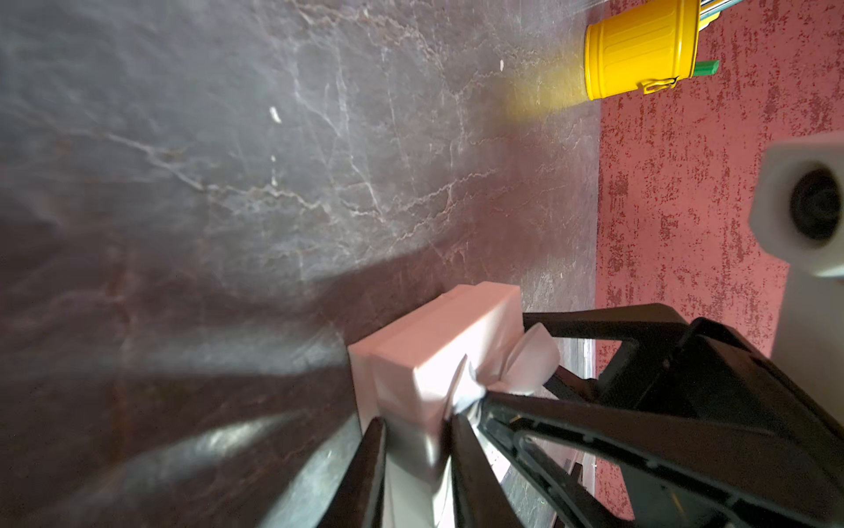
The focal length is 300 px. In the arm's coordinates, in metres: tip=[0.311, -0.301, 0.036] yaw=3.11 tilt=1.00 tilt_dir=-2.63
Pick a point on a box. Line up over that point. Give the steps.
Box: at (438, 337)
Going straight down, the gripper lands at: (419, 430)
Error right in the image ≈ 0.005 m
Error up in the image ≈ 0.027 m
Image right, in the arm's axes = (cos(yaw), sin(yaw)) = (cos(3.11), sin(3.11)) = (-1.000, 0.032)
Image up, in the arm's axes = (-sin(yaw), cos(yaw)) = (-0.032, -1.000)
Move = error right × image right + error up × image up = 0.005 × (-1.000, 0.032) + 0.027 × (-0.032, -1.000) = (-0.006, -0.027) m
Goal = tip + move = (0.311, -0.301) + (-0.006, -0.027) = (0.305, -0.328) m
Length of the move = √((-0.006)² + (-0.027)²) = 0.028 m
Lined up to begin with (within 0.02 m)? 0.028 ≥ 0.02, so no
